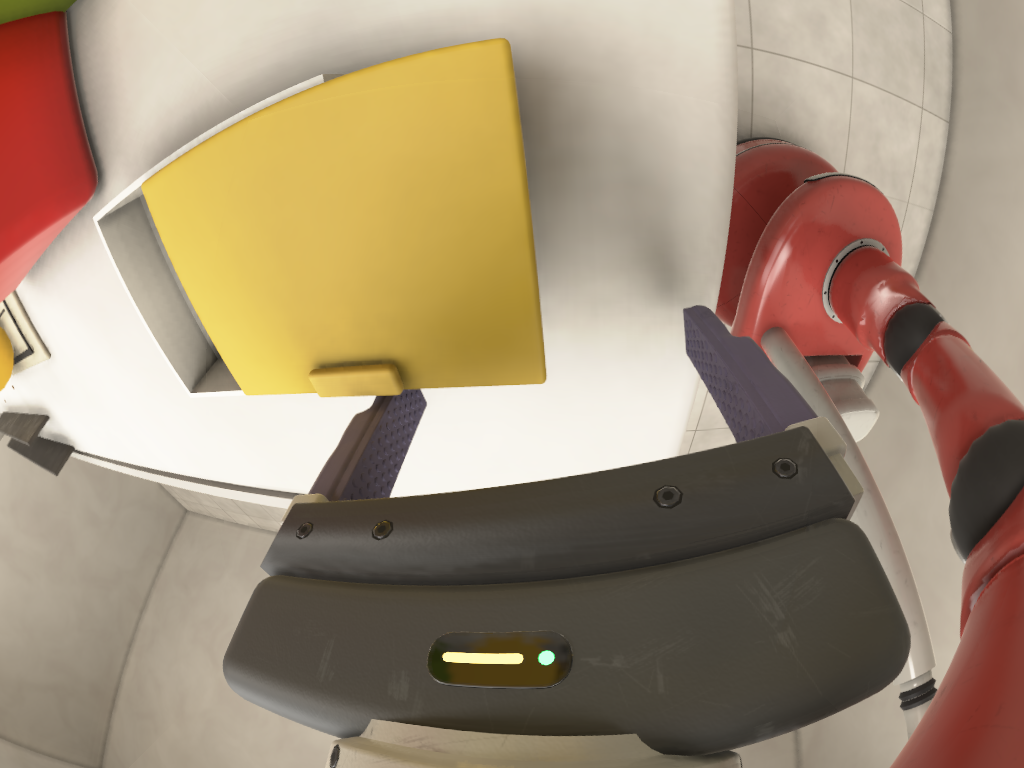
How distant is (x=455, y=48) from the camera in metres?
0.064

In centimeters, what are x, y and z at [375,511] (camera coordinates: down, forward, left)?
(2.5, 7.1, 2.7)

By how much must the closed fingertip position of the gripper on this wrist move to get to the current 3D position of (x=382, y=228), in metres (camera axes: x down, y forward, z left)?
(-0.032, -0.056, 0.049)

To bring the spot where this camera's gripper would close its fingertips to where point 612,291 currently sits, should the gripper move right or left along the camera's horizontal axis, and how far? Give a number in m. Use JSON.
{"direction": "right", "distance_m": 0.028}

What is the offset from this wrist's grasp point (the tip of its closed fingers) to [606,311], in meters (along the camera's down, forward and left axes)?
(-0.021, 0.009, -0.027)

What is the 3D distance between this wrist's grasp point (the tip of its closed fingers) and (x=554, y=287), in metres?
0.030

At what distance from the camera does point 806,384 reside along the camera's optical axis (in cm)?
44.6

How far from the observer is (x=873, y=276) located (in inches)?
14.89

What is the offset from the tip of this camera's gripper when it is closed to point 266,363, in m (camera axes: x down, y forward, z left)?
(0.002, -0.019, 0.110)

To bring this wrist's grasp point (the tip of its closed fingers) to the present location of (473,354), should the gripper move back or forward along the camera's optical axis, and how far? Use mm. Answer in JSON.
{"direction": "back", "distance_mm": 29}

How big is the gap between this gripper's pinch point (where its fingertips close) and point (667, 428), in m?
0.098

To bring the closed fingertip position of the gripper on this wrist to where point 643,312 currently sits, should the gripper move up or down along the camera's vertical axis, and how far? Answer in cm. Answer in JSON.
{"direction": "up", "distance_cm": 2.1}

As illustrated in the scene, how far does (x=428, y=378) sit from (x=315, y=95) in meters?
0.096

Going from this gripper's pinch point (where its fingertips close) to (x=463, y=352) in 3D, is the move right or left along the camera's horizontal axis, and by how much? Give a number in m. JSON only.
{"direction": "left", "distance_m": 0.029}

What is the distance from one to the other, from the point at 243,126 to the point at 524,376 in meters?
0.118

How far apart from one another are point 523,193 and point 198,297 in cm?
12.6

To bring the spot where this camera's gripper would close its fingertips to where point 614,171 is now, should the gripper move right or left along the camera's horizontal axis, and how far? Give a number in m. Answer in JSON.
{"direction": "right", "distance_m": 0.023}

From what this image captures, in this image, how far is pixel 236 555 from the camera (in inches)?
86.77

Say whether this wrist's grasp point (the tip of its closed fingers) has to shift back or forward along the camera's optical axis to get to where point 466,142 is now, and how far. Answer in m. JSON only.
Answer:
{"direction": "back", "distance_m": 0.072}

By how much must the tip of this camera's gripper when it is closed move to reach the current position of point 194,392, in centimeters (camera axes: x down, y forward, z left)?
(1.4, 0.7, 18.2)
